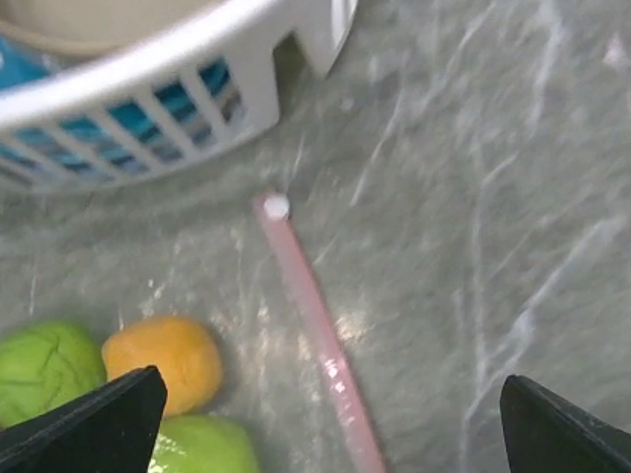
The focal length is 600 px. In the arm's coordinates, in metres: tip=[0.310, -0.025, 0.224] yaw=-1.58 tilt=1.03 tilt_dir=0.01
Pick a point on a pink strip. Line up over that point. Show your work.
Pink strip: at (296, 269)
Spot straight below the gripper: (357, 396)
Error right in the image ≈ -0.039 m
Error up in the image ≈ 0.079 m
Image right, in the arm's axes = (cos(yaw), sin(yaw)) = (cos(-1.58), sin(-1.58)) = (-0.009, -1.000)
Image up, in the arm's axes = (-sin(yaw), cos(yaw)) = (1.000, -0.009)
Move = error right × image right + error up × image up = -0.039 × (-0.009, -1.000) + 0.079 × (1.000, -0.009) = (0.079, 0.038) m
New position = tip + move = (0.310, -0.025) + (0.079, 0.038) = (0.389, 0.013) m
Length of the move = √(0.079² + 0.038²) = 0.088 m
Already lined up (within 0.02 m)? 0.088 ≥ 0.02, so no
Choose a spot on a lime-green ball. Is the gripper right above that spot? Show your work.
Lime-green ball: at (44, 365)
Spot straight below the gripper: (357, 396)
Error right in the image ≈ -0.164 m
Error up in the image ≈ 0.014 m
Image right, in the arm's axes = (cos(yaw), sin(yaw)) = (cos(-1.58), sin(-1.58)) = (-0.009, -1.000)
Image up, in the arm's axes = (-sin(yaw), cos(yaw)) = (1.000, -0.009)
Move = error right × image right + error up × image up = -0.164 × (-0.009, -1.000) + 0.014 × (1.000, -0.009) = (0.015, 0.164) m
New position = tip + move = (0.310, -0.025) + (0.015, 0.164) = (0.325, 0.139) m
Length of the move = √(0.015² + 0.164²) = 0.165 m
Lined up (within 0.02 m)? 0.165 ≥ 0.02, so no
